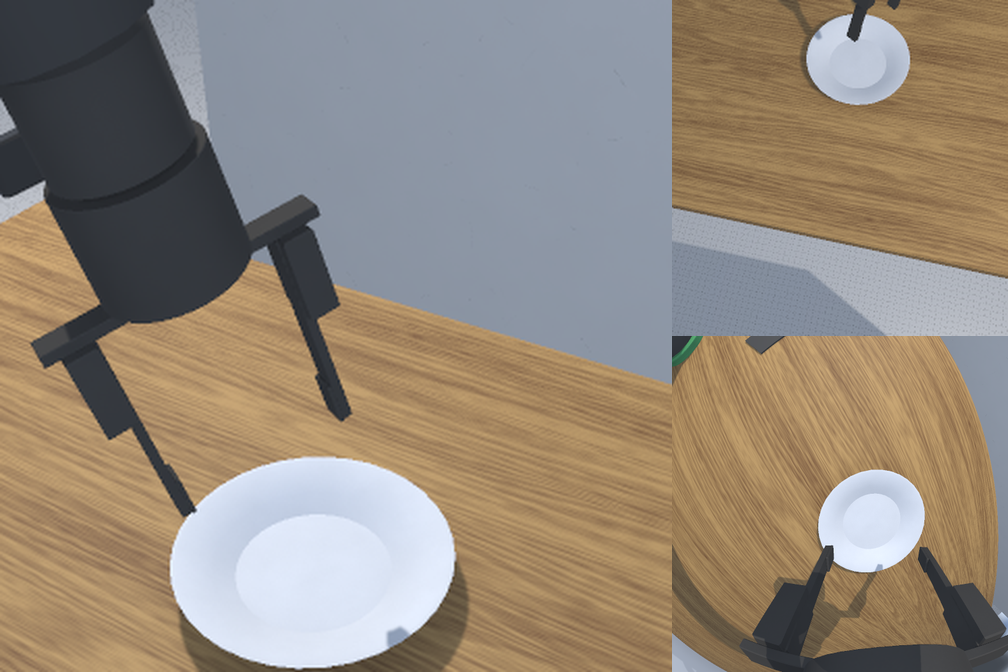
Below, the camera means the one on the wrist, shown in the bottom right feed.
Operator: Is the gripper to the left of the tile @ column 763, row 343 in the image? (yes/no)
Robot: no
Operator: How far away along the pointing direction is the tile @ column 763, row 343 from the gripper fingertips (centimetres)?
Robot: Around 3.5 centimeters to go.
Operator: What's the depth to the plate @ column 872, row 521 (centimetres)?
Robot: The depth is 23.9 centimeters.
